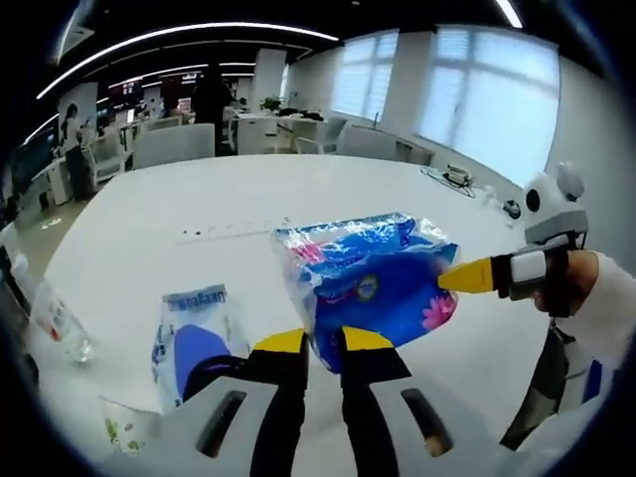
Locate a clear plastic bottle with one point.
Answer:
(55, 317)

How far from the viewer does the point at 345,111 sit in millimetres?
3452

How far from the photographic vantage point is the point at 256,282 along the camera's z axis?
1.021 feet

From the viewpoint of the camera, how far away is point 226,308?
0.801ft

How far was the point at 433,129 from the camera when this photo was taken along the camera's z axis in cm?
206.0

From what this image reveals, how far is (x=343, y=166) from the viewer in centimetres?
90.2

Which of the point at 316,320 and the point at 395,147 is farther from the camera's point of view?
the point at 395,147

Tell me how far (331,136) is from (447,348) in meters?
2.597

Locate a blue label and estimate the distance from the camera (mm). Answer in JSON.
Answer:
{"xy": [194, 343], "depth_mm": 194}

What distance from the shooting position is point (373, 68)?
2583 mm

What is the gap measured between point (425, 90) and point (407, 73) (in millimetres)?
451

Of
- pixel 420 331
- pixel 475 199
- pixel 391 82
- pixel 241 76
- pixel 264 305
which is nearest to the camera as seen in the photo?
pixel 420 331

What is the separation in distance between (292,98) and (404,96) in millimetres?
4191

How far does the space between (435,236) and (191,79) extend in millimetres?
3510

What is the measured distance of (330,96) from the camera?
3744mm

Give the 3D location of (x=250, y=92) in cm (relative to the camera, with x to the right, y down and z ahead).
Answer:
(-203.3, -401.0, 460.0)

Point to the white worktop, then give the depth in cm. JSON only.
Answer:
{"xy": [199, 199], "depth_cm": 48.9}

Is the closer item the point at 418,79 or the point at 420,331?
the point at 420,331

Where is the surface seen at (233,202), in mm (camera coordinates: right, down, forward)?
(-233, -89, 500)

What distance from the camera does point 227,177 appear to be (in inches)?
24.67
